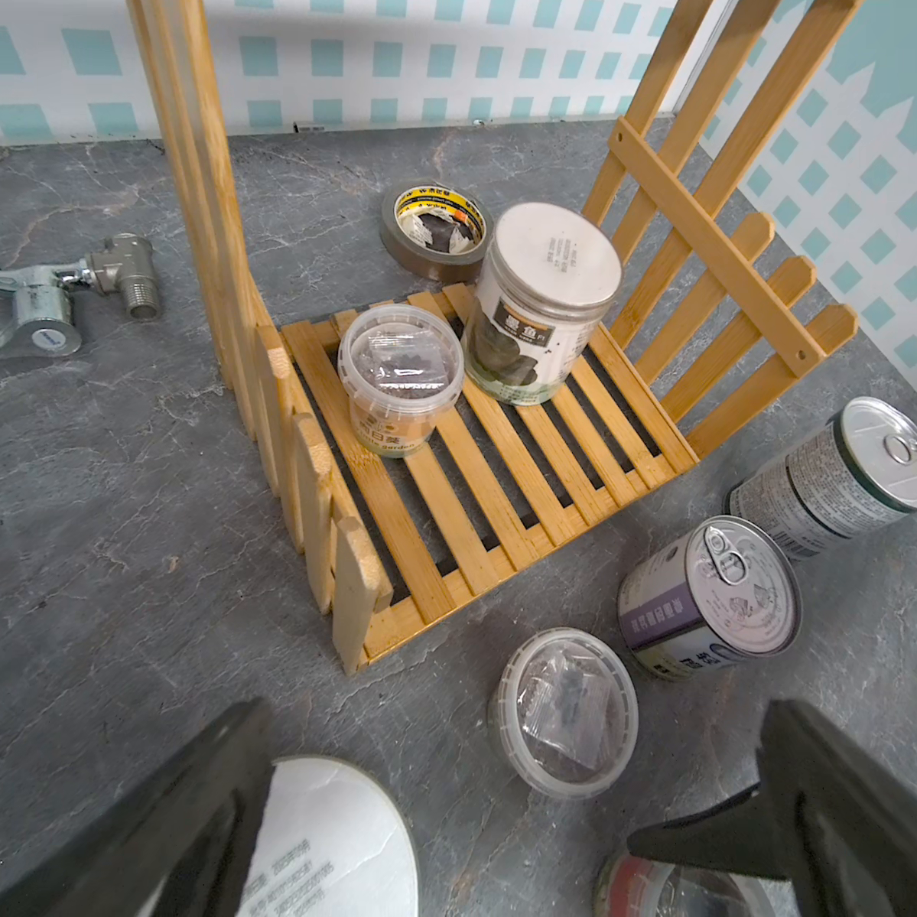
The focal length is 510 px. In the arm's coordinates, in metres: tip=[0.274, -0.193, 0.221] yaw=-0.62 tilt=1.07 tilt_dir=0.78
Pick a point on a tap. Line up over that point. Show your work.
Tap: pixel (40, 309)
Spot straight below the gripper: (396, 776)
Offset right in the picture ≈ -0.229 m
Offset up in the picture ≈ 0.210 m
Picture right, in the arm's axes = (cos(yaw), sin(yaw)) = (cos(-0.62), sin(-0.62)) = (0.814, -0.581)
Picture up, in the arm's axes = (-sin(yaw), cos(yaw)) = (0.581, 0.814)
Move = offset right · picture right + offset up · picture up = -0.229 · (0.814, -0.581) + 0.210 · (0.581, 0.814) = (-0.064, 0.304) m
New position = tip + move = (0.274, -0.193) + (-0.064, 0.304) = (0.210, 0.111) m
Length of the move = √((-0.064)² + 0.304²) = 0.311 m
Lined up already (within 0.02 m)? 0.311 ≥ 0.02, so no
